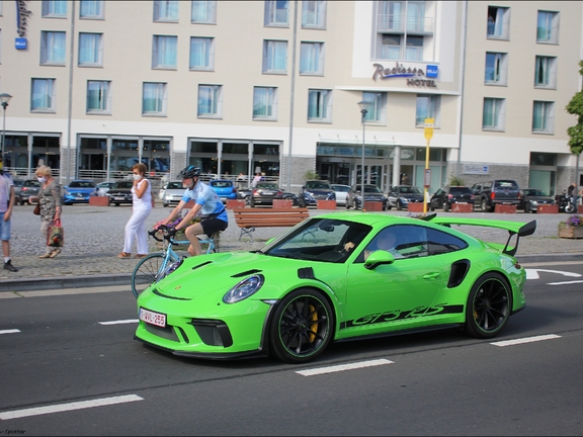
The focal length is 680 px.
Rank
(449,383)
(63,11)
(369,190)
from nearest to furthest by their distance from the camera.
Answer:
(449,383), (369,190), (63,11)

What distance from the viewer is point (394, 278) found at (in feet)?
22.8

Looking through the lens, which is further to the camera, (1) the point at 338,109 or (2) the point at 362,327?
(1) the point at 338,109

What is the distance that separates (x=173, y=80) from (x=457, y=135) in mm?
21203

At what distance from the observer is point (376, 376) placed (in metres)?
6.12

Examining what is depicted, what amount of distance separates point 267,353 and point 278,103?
1711 inches

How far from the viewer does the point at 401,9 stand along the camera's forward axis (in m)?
49.4

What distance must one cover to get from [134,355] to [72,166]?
4388 centimetres

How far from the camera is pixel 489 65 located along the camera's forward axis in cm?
5090

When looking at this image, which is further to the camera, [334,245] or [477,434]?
[334,245]

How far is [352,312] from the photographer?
21.8 feet

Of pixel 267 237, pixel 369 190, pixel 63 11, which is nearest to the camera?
pixel 267 237

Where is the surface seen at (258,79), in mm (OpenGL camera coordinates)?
(-2350, 9951, -48474)

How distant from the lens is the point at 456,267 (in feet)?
24.5

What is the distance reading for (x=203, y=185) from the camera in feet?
34.5

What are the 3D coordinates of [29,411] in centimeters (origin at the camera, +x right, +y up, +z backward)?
(-193, -143, -503)

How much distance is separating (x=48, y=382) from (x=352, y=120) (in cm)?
4454

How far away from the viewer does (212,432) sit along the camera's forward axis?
462 cm

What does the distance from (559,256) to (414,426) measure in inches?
503

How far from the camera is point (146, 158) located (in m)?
49.2

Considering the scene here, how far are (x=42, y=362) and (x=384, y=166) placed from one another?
46454mm

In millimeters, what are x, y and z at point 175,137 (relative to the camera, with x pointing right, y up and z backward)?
(-8242, 5796, -48303)

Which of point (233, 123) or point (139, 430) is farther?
point (233, 123)
